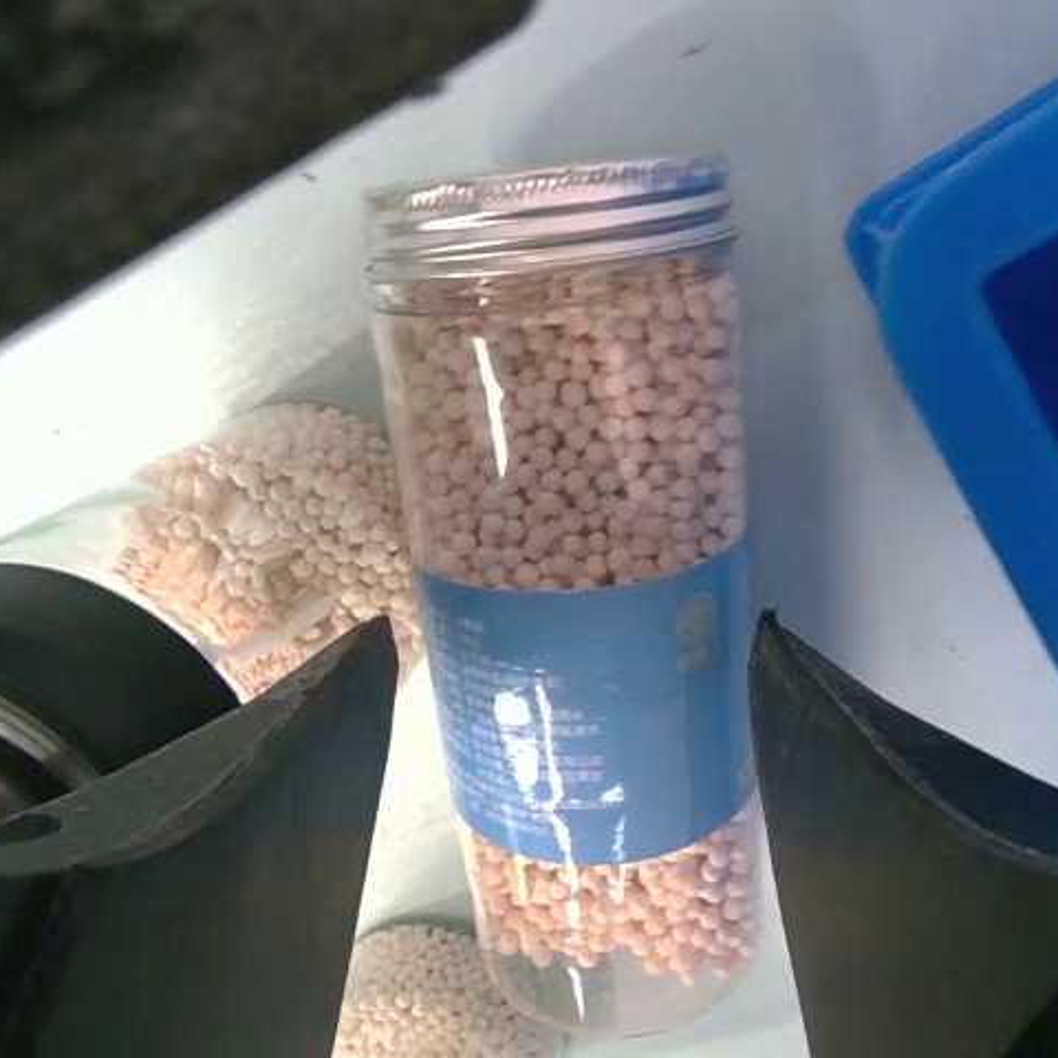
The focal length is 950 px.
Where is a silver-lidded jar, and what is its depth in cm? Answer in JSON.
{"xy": [547, 274], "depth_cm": 12.8}
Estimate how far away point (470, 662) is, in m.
0.151
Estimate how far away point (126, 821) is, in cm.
7.3
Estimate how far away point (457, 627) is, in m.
0.150
